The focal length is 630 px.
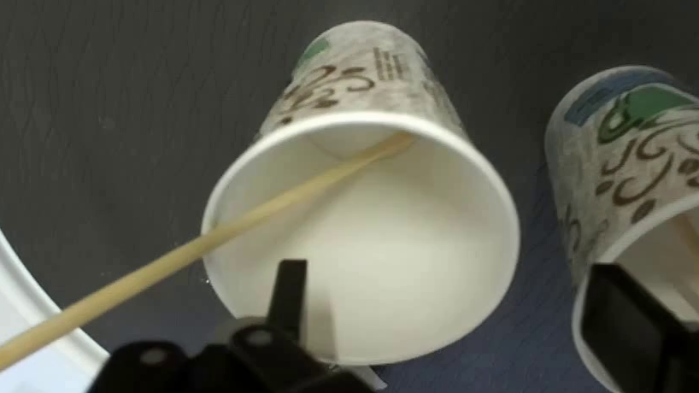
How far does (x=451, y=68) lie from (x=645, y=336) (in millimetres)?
155

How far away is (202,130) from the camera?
28.3 centimetres

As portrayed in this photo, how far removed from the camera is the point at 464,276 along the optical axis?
0.191 meters

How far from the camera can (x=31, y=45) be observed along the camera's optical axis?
0.264 m

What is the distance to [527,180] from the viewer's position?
0.958ft

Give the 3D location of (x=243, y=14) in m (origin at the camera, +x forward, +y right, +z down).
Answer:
(0.254, -0.043, -0.073)

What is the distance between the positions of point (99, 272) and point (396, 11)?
206mm

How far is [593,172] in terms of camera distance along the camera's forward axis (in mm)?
213

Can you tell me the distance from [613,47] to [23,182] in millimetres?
272

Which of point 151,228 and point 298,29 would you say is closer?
point 298,29

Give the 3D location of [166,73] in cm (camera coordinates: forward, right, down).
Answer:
(26.8, -7.9, -5.3)

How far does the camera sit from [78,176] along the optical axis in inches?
11.73

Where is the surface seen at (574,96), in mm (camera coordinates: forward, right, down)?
(263, 92, -41)

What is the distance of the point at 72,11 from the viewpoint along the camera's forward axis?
10.05 inches

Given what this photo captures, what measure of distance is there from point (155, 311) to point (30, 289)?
2.64 inches

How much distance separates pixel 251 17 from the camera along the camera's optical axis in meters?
0.255

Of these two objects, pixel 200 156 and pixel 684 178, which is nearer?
pixel 684 178

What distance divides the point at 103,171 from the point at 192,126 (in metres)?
0.052

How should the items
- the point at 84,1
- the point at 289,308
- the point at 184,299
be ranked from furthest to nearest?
the point at 184,299, the point at 84,1, the point at 289,308

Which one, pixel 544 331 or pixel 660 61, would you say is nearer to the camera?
pixel 660 61

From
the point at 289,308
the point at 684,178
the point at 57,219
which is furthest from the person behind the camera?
the point at 57,219

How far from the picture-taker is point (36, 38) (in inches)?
10.31

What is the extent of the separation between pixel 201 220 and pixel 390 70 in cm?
15.8
